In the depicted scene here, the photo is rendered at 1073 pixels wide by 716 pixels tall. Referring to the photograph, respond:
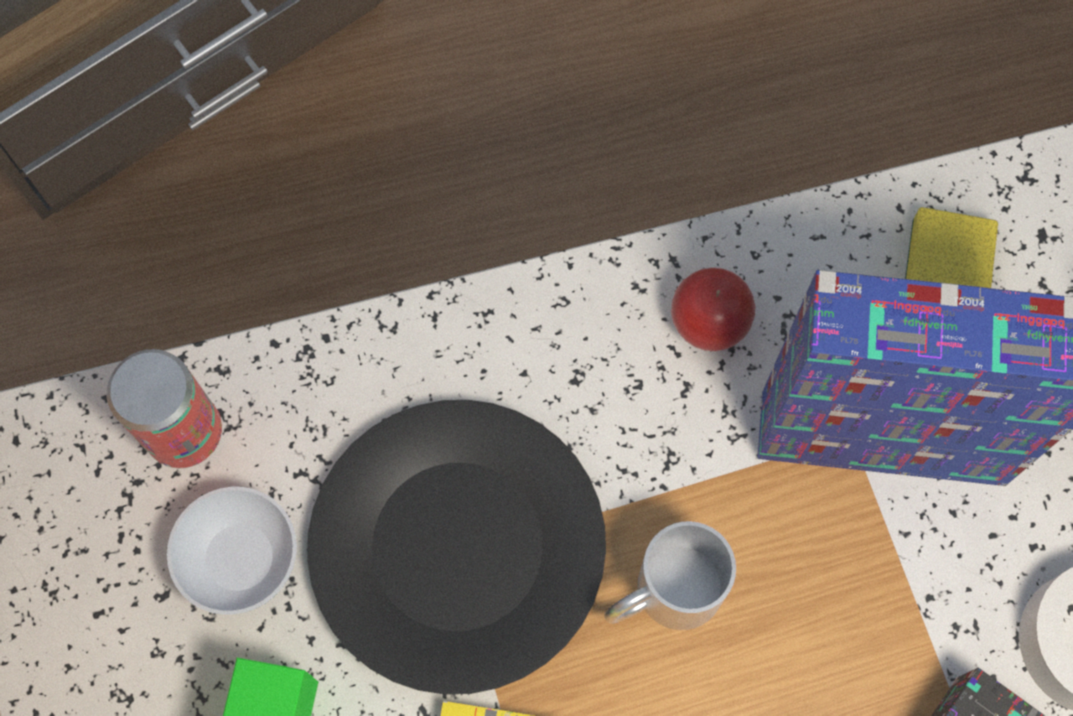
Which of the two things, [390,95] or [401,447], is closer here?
[401,447]

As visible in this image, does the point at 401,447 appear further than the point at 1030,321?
Yes

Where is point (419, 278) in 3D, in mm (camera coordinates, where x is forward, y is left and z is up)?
(2206, 167, 113)

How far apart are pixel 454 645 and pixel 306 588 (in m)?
0.131

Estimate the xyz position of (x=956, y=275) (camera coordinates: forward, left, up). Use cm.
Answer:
(130.9, -35.7, 7.0)

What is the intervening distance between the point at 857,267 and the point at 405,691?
0.527 m

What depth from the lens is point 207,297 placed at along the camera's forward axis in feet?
7.216

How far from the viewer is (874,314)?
3.375 feet

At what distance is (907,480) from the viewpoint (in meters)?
1.279

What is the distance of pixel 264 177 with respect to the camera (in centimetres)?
225.8

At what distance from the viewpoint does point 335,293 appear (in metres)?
2.200

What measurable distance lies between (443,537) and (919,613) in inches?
15.33

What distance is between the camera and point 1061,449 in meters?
1.286

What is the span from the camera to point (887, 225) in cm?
135.2

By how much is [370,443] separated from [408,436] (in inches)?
1.27

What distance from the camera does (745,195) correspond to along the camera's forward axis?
2244 millimetres

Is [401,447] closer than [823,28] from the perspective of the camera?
Yes
